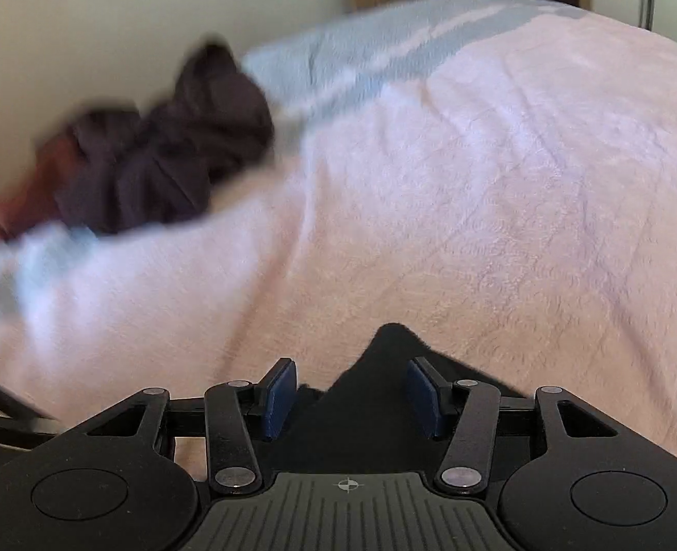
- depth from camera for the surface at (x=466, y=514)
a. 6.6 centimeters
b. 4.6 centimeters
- b.
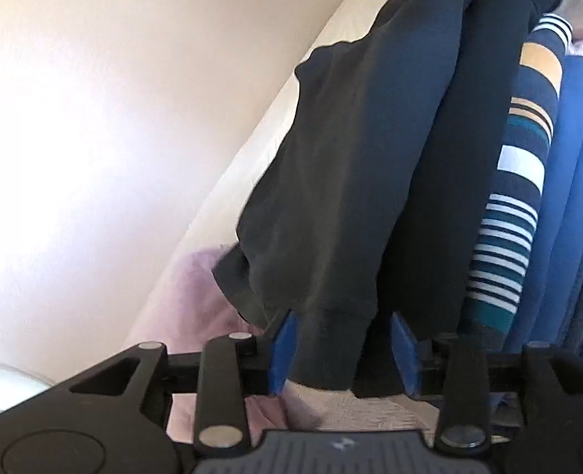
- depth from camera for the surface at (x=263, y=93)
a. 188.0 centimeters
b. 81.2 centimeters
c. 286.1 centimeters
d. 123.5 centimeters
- b.
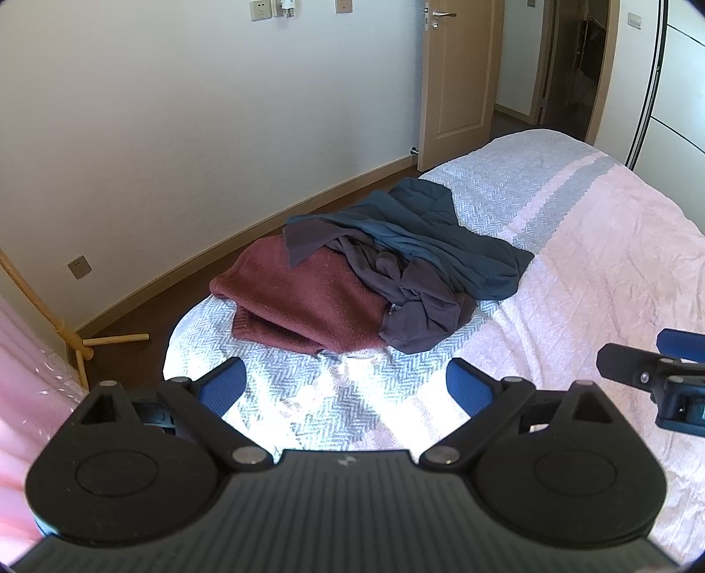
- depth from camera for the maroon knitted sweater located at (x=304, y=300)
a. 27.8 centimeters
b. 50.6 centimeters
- b.
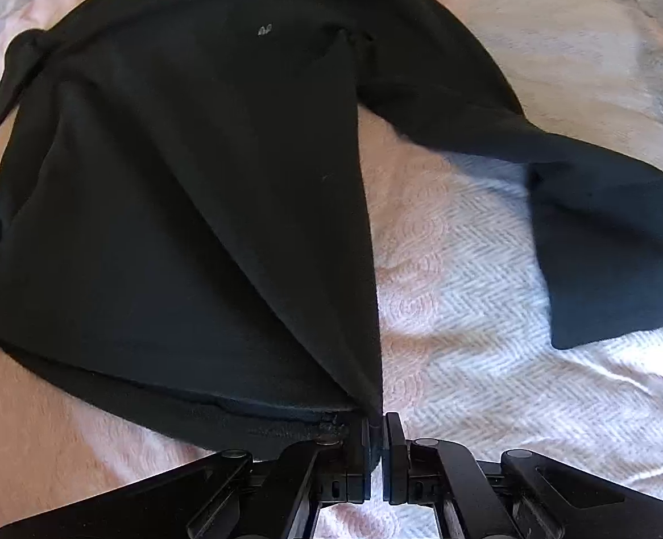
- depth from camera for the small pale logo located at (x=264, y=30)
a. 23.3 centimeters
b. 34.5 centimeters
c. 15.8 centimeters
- b.
